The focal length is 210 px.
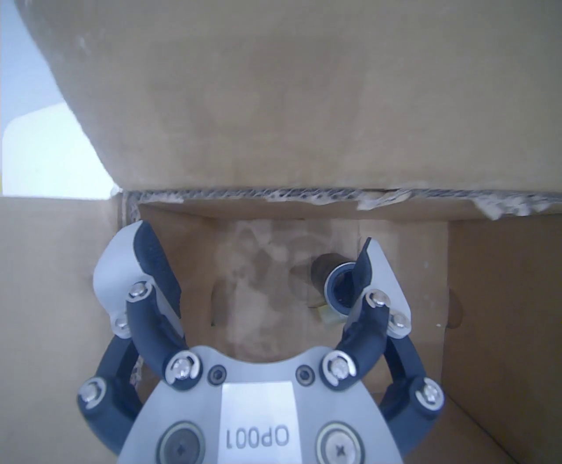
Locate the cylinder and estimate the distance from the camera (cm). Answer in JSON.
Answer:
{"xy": [335, 286], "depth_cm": 18.7}

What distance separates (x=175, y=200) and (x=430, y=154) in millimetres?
115

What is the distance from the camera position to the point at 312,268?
248 millimetres

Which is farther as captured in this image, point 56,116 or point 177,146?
point 56,116

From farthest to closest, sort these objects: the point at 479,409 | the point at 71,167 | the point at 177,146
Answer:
the point at 71,167 > the point at 479,409 > the point at 177,146

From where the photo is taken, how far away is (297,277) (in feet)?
0.83

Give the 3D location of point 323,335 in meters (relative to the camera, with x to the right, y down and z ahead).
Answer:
(0.069, 0.130, 0.253)

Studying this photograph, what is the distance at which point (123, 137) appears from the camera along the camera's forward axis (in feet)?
0.26

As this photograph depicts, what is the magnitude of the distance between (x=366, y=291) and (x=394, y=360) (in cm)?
2.5

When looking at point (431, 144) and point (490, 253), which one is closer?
point (431, 144)

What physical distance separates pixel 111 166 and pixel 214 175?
0.04m

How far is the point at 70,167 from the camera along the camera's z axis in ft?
0.88

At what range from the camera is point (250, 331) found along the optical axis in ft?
0.83

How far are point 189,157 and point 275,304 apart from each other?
0.696 feet

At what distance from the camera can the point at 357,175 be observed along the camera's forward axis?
0.295ft

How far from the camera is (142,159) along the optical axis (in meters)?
0.09

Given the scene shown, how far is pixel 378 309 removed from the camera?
3.06 inches

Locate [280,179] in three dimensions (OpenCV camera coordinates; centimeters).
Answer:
(0.6, -2.2, 9.3)
